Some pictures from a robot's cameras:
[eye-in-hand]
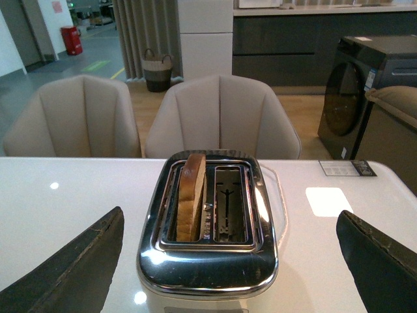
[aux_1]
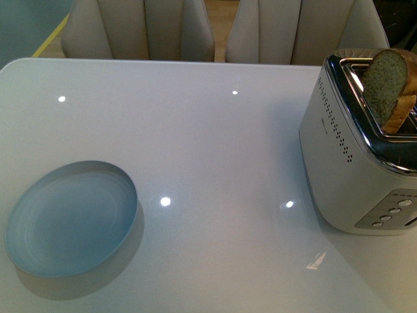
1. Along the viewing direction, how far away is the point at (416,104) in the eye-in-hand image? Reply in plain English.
The point at (416,104) in the eye-in-hand image sits about 1237 mm away.
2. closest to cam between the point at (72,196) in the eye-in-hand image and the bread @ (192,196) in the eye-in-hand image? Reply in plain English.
The closer one is the bread @ (192,196) in the eye-in-hand image.
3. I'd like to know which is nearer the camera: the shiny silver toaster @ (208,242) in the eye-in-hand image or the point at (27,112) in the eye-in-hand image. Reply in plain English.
The shiny silver toaster @ (208,242) in the eye-in-hand image is closer.
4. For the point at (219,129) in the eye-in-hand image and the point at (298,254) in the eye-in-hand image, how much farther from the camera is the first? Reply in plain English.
About 430 mm.
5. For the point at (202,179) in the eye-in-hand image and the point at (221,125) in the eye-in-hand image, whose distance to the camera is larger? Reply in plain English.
The point at (221,125) in the eye-in-hand image is deeper.
